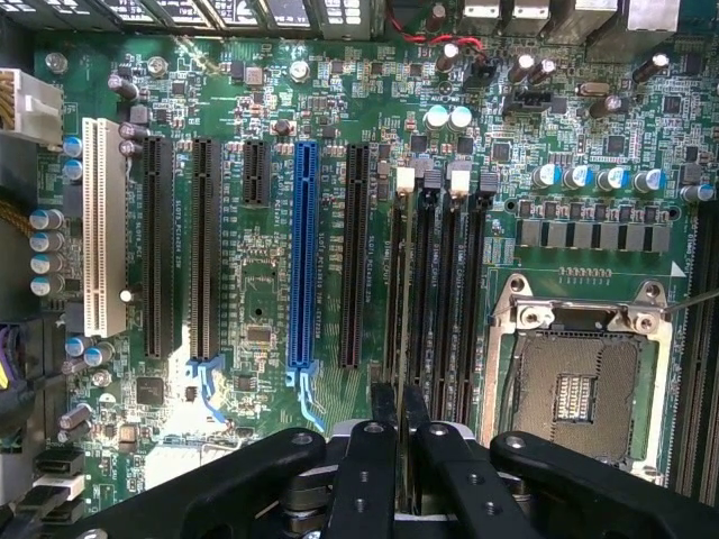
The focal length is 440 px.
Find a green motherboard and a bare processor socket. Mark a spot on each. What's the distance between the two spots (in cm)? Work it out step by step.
Green motherboard: pixel (258, 280), depth ≈ 18.5 cm
Bare processor socket: pixel (575, 389), depth ≈ 18.4 cm
Offset in the image plane ≈ 14.0 cm
Depth offset = 18.5 − 18.4 = 0.1 cm
Straight-line distance = √(offset in the image plane² + depth offset²) = √(14.0² + 0.1²) = 14.0 cm
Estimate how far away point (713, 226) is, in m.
0.175
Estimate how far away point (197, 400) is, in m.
0.190
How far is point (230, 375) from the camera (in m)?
0.189
